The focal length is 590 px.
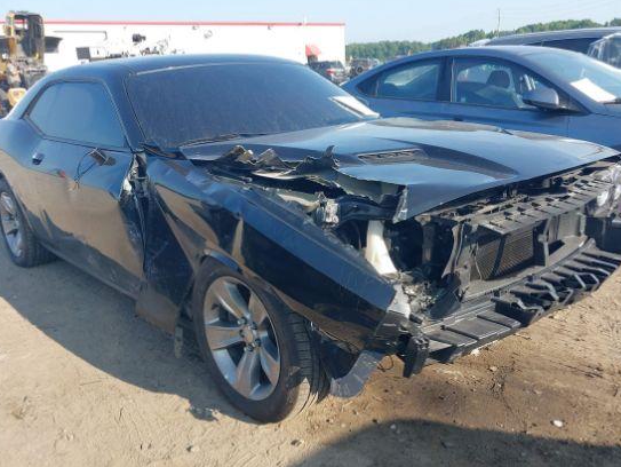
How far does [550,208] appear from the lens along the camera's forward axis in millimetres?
2959

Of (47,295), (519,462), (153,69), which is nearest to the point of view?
(519,462)

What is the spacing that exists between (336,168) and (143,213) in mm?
1187

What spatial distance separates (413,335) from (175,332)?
1.50 meters

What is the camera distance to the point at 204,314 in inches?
122

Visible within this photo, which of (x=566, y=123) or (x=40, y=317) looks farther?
(x=566, y=123)

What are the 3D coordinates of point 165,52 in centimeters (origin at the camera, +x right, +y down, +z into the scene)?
(-530, -661, 2176)

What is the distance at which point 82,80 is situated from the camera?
13.4 feet

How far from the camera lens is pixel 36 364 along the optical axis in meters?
3.63

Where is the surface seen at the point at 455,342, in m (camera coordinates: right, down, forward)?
(0.60, 0.45, 2.46)

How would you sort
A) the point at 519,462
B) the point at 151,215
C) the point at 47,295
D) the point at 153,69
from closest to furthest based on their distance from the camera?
1. the point at 519,462
2. the point at 151,215
3. the point at 153,69
4. the point at 47,295

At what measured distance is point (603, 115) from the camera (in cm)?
509

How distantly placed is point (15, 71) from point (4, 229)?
16713 millimetres

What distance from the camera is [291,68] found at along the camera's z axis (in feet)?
14.8

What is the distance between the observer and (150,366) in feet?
11.6

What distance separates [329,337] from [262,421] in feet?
2.51

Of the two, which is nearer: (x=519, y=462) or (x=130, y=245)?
(x=519, y=462)

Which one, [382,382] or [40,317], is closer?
[382,382]

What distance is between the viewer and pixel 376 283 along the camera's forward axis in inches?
89.5

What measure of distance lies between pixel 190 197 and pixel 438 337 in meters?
1.36

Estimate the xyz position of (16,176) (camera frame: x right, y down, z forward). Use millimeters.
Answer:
(-2365, -455, 4761)

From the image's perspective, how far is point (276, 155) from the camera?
2976 millimetres

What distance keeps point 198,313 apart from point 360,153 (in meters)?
1.18
